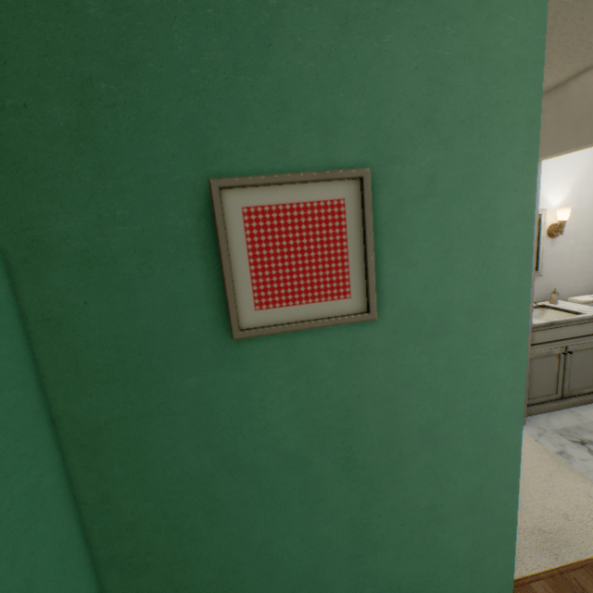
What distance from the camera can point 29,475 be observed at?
589 millimetres

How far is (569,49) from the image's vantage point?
4.70 ft

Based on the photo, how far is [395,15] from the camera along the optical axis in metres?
0.63

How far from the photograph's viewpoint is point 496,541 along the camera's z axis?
956mm

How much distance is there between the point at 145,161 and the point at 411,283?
2.17 ft

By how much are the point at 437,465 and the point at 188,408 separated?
0.72m

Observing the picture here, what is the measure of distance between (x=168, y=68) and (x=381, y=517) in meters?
1.23

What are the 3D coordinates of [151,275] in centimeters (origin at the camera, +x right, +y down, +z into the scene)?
(-32, -5, 65)

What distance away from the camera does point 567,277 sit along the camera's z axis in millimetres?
3029

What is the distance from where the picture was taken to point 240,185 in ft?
2.04

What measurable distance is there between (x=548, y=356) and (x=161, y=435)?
3.12 metres

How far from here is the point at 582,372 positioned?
2656 millimetres

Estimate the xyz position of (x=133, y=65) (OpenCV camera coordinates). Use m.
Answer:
(-0.31, -0.45, 0.57)

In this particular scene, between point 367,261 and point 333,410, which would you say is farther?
point 333,410

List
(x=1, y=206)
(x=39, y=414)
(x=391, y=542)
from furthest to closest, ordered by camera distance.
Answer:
1. (x=391, y=542)
2. (x=39, y=414)
3. (x=1, y=206)

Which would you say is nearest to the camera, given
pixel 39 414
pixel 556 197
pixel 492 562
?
pixel 39 414

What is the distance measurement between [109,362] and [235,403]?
11.8 inches

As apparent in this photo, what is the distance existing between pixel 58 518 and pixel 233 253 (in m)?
0.70

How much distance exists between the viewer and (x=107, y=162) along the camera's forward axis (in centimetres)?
60

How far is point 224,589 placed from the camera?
0.83m

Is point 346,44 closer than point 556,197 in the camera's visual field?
Yes

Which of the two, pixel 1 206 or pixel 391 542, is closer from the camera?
pixel 1 206

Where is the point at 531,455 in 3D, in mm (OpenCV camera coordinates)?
(1739, 1177, 2195)
